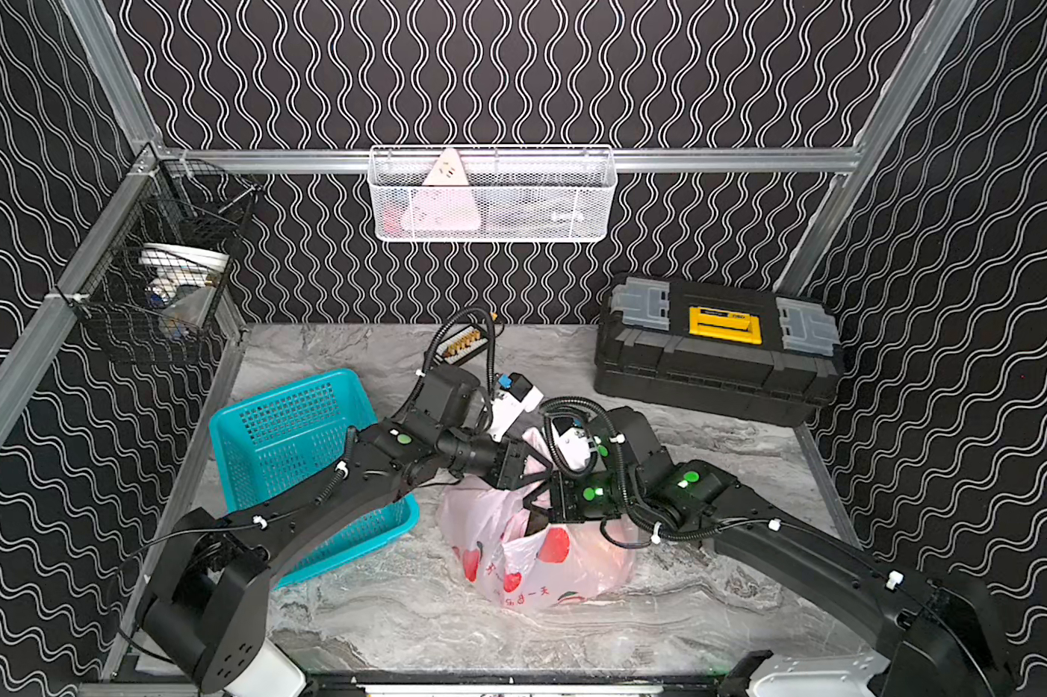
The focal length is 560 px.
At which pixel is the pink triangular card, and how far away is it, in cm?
(428, 209), 88.9 cm
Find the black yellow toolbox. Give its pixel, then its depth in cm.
(787, 348), 95.5 cm
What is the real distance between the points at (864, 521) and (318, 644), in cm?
92.2
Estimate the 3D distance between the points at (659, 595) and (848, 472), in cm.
43.4
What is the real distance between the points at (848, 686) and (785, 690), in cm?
9.6
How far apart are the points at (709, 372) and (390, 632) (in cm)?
68.4
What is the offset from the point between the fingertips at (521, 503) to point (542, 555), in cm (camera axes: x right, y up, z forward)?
3.0, -7.4, 0.0
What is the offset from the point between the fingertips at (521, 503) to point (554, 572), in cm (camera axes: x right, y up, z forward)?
4.6, -9.7, -0.2
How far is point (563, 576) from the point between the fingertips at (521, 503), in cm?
11.4
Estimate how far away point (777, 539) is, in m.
0.518
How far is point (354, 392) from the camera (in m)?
1.004
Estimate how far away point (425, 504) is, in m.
0.966
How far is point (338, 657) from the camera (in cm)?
81.3
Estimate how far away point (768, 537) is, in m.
0.519
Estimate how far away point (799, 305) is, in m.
1.018
